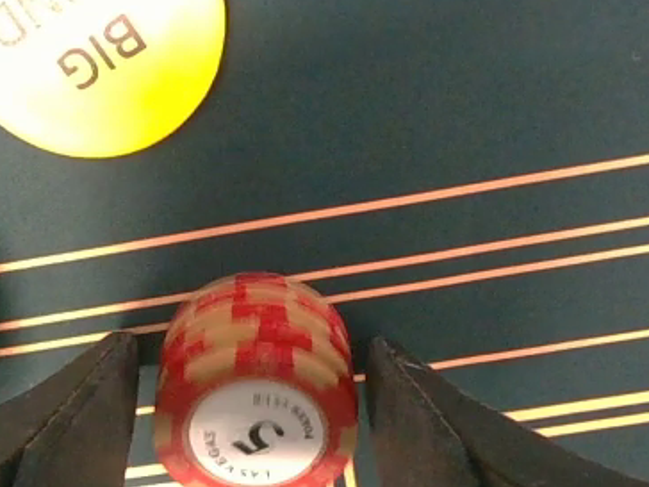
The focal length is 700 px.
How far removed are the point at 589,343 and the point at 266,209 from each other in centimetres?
7.6

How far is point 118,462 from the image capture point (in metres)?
0.126

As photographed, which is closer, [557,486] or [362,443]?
[557,486]

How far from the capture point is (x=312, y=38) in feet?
0.411

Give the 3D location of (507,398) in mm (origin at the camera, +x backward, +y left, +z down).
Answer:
(-161, -41, 35)

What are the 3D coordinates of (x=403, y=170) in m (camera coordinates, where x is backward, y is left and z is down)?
(-0.136, -0.015, -0.014)

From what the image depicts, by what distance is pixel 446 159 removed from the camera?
0.447 ft

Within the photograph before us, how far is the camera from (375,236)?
0.464 ft

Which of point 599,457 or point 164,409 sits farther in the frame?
point 599,457

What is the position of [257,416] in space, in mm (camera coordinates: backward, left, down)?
(-130, 13, 32)

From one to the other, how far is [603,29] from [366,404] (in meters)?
0.089

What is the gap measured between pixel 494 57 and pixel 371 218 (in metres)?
0.037

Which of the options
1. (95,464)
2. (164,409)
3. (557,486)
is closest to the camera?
(557,486)

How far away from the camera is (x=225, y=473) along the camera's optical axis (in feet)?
0.446

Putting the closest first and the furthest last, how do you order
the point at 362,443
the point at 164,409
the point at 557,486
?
1. the point at 557,486
2. the point at 164,409
3. the point at 362,443

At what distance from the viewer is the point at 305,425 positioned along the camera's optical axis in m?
0.132

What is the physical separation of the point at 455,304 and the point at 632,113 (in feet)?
0.162

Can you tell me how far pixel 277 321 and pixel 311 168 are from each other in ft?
0.098

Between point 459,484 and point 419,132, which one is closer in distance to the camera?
point 459,484

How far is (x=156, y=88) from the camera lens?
0.401ft

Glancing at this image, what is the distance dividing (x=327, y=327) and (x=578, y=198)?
5.5 centimetres

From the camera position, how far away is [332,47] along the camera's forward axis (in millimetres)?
126

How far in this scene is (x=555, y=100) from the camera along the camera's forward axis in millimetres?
134
